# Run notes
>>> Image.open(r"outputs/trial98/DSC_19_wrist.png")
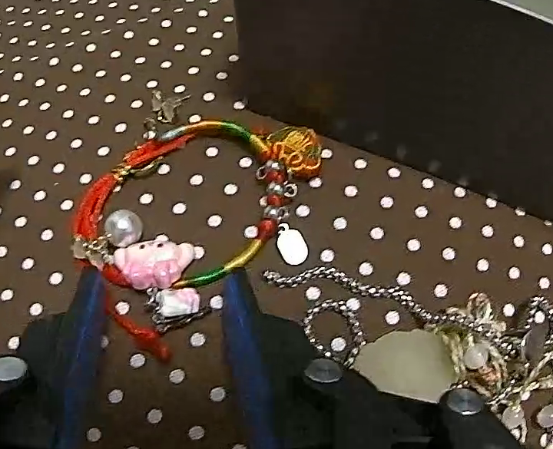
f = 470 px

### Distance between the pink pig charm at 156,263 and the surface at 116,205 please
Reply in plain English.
Looks like 3.1 centimetres.

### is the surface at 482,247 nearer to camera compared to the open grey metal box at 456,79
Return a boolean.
False

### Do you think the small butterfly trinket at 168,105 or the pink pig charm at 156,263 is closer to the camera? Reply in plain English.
The pink pig charm is closest.

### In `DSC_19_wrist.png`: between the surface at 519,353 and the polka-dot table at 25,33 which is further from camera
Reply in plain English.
The polka-dot table at 25,33 is farther.

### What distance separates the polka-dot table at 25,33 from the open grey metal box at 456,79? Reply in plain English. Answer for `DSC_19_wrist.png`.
Close to 18.8 centimetres.

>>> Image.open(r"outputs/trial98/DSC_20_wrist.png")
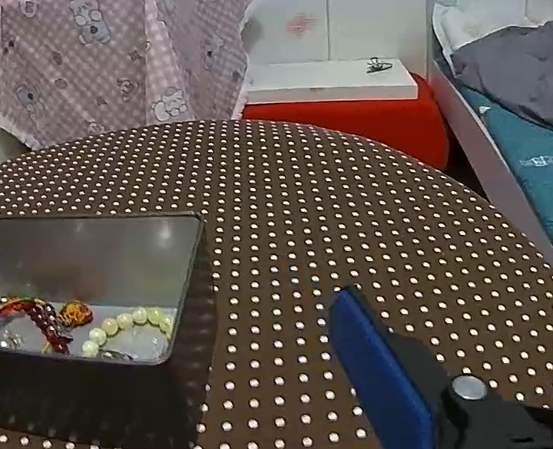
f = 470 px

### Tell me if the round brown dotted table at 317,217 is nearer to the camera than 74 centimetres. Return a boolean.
True

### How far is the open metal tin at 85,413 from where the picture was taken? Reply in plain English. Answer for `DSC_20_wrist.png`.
Approximately 17.3 centimetres.

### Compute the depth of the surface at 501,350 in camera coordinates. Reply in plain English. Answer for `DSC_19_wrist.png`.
About 11.3 centimetres.

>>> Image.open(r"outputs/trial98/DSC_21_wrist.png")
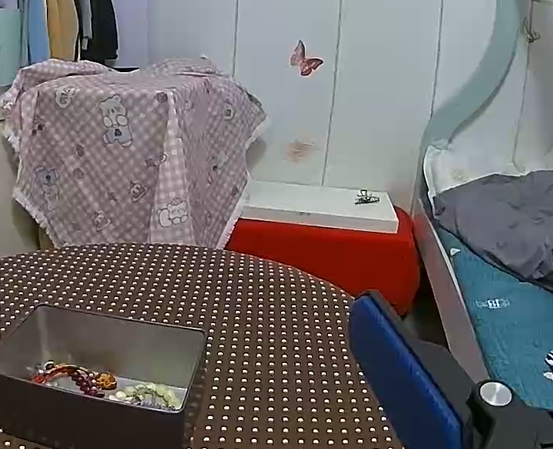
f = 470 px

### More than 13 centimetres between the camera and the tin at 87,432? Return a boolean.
True

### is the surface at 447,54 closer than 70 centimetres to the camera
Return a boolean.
False

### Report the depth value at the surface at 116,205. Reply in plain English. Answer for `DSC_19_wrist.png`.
Estimated at 14.4 centimetres.

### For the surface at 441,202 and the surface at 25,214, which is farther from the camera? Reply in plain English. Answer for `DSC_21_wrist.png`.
Looks like the surface at 441,202.

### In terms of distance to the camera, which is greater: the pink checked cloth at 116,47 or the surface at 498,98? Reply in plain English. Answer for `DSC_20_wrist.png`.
The surface at 498,98 is further.

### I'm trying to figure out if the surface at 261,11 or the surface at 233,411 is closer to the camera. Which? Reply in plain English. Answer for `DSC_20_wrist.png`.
Closer: the surface at 233,411

